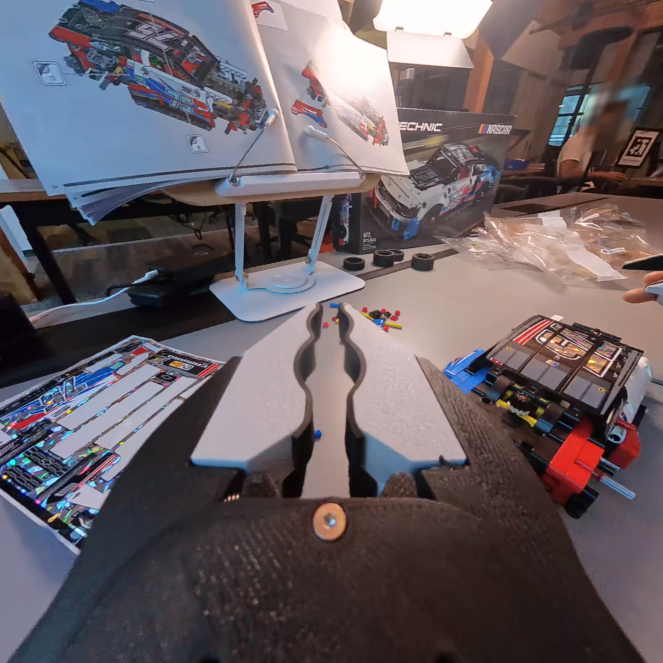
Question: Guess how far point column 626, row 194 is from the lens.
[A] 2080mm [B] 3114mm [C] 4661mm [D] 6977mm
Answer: A

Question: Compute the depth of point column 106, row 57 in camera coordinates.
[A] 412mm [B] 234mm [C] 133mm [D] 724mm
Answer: B

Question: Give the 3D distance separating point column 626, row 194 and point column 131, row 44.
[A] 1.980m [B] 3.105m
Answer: B

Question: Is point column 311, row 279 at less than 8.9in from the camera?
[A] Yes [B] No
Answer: B

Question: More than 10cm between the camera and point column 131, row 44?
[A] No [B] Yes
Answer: B

